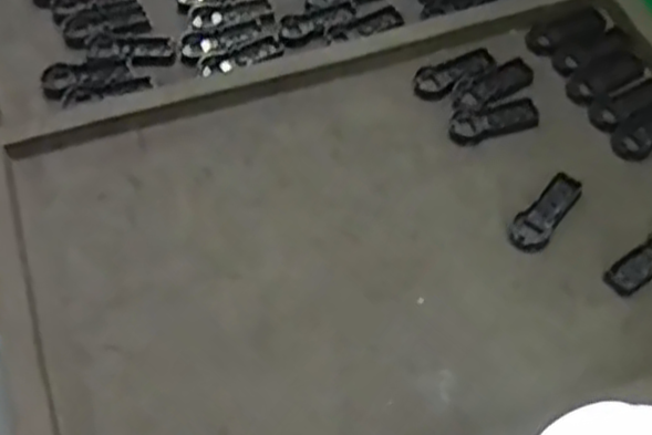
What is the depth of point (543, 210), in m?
0.452
